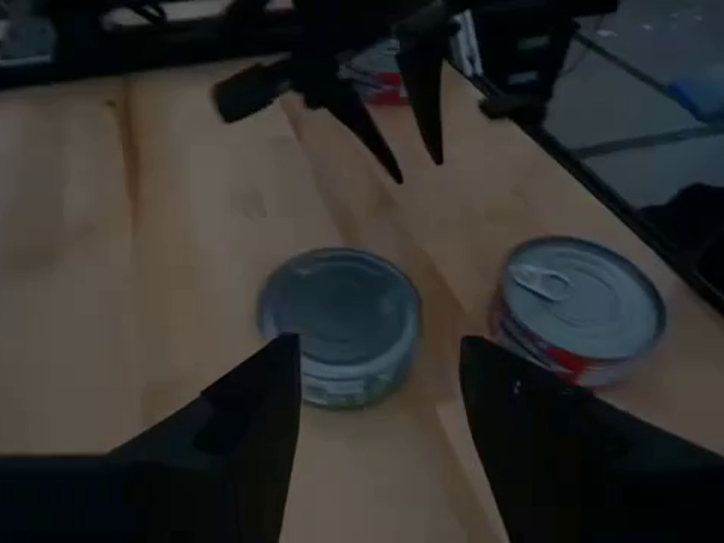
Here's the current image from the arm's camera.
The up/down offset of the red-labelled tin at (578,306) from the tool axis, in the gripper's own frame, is 2.0 in down.
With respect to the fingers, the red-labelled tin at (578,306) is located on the right.
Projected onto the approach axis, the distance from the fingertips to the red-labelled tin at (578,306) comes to 5.7 in.
